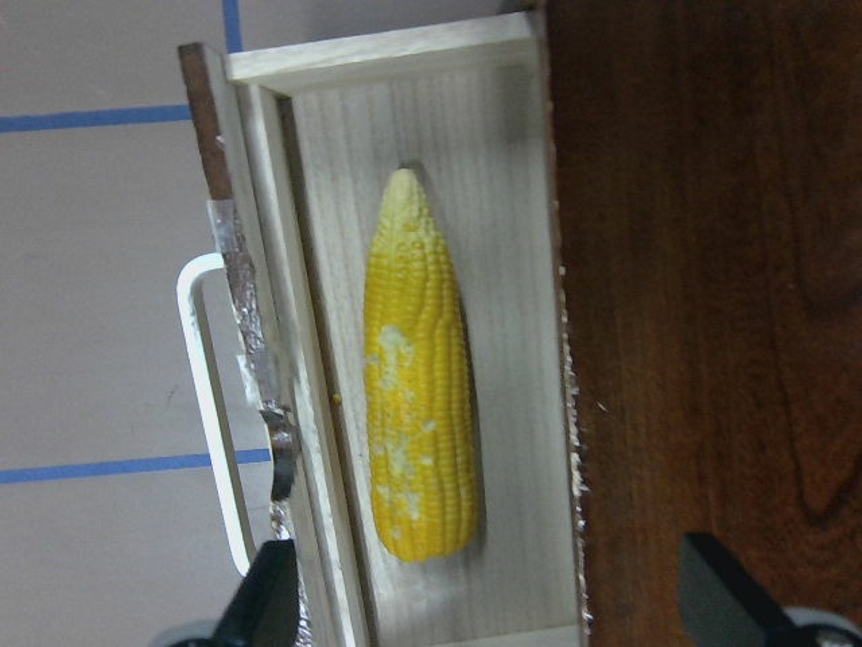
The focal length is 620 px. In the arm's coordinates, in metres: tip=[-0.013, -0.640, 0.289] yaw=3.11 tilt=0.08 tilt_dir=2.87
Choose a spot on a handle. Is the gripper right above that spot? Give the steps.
Handle: at (190, 283)
Where the gripper would land: (442, 412)
Gap right in the image ~ -0.113 m
Gap up in the image ~ 0.062 m
Image right, in the arm's axes = (cos(yaw), sin(yaw)) = (cos(3.11), sin(3.11)) = (-1.000, 0.032)
Image up, in the arm's axes = (-sin(yaw), cos(yaw)) = (-0.032, -1.000)
Move = gap right * image right + gap up * image up = -0.113 * (-1.000, 0.032) + 0.062 * (-0.032, -1.000) = (0.111, -0.066) m
Goal = tip + move = (-0.013, -0.640) + (0.111, -0.066) = (0.098, -0.706) m
Distance to move = sqrt(0.111**2 + (-0.066)**2) = 0.129 m
Lined up (within 0.02 m)? 0.129 >= 0.02, so no
